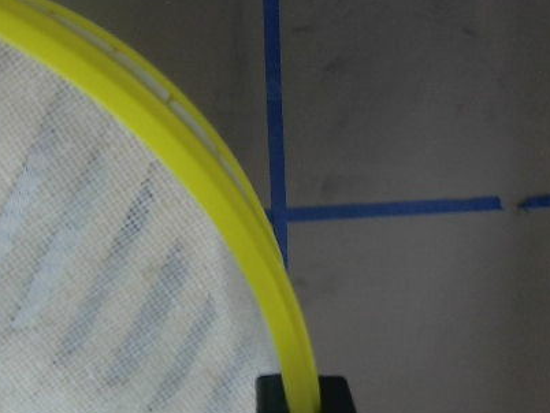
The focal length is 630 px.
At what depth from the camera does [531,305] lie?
0.45m

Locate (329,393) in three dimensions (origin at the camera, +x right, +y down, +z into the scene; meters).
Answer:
(0.012, 0.043, 0.148)

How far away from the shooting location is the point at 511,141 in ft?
1.40

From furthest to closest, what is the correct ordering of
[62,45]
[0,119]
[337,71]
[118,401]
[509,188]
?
[509,188] > [337,71] > [118,401] > [0,119] > [62,45]

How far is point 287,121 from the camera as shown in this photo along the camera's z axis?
1.331 feet

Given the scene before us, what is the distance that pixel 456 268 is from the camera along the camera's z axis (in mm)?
441

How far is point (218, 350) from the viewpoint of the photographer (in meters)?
0.16

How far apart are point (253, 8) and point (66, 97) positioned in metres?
0.27

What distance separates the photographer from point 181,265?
0.15 metres

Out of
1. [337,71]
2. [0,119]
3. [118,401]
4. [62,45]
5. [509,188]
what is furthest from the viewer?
[509,188]

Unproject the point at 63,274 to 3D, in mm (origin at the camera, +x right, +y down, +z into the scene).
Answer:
(-52, 17, 156)

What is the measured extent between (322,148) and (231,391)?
26.9 cm

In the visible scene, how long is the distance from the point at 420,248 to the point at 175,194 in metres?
0.32

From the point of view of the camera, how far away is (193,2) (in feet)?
1.26

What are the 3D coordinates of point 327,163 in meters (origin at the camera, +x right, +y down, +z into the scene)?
(0.034, -0.028, 0.415)

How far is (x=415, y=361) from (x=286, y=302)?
34.9 cm

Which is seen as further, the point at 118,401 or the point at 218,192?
the point at 118,401

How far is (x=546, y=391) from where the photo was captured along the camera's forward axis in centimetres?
46.9

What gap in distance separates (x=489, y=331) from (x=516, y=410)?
6.7 cm

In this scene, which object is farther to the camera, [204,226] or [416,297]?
[416,297]

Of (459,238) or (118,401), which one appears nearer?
(118,401)

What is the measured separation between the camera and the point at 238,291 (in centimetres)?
14.9

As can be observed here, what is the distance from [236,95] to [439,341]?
8.78 inches
